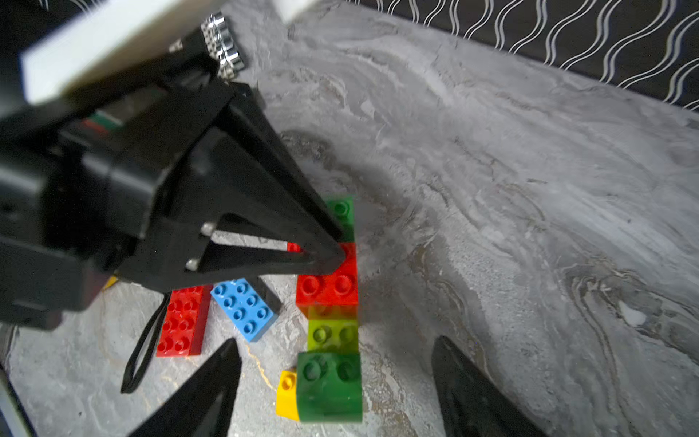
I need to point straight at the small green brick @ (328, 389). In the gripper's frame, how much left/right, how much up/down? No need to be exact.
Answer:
The sideways and vertical offset from the gripper's axis to the small green brick @ (328, 389) is 1 centimeter to the left and 3 centimeters down.
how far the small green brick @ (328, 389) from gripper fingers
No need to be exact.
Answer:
Measured from the fingertips, the small green brick @ (328, 389) is 3 centimeters away.
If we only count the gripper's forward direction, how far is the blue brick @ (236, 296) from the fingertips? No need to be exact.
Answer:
The blue brick @ (236, 296) lies ahead of the gripper tips, along the gripper axis, by 12 centimeters.
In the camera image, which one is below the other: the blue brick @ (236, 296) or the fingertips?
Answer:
In the camera image, the fingertips are below the blue brick @ (236, 296).
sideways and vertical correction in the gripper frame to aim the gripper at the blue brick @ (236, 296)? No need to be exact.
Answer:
The sideways and vertical offset from the gripper's axis to the blue brick @ (236, 296) is 10 centimeters to the left and 9 centimeters down.
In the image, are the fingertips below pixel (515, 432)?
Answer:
No.
